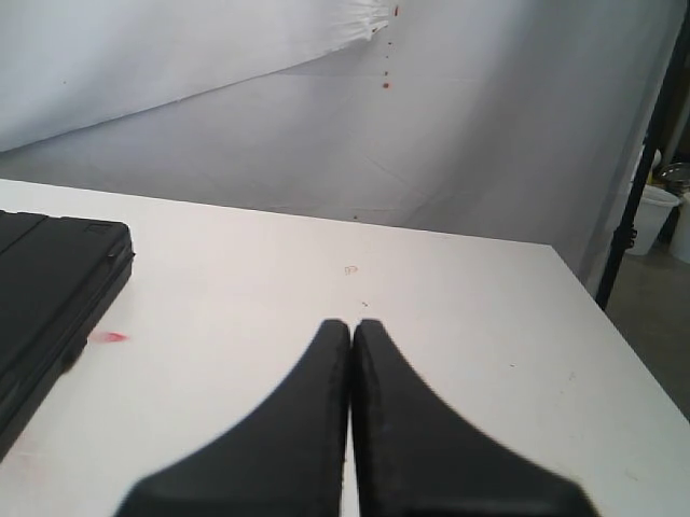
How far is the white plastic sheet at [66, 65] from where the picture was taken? Approximately 88.7 centimetres
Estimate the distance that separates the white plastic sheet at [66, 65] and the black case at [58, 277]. Approximately 63.1 centimetres
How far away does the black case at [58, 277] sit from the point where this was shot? Approximately 39.9 centimetres
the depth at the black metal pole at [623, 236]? Approximately 98.9 centimetres
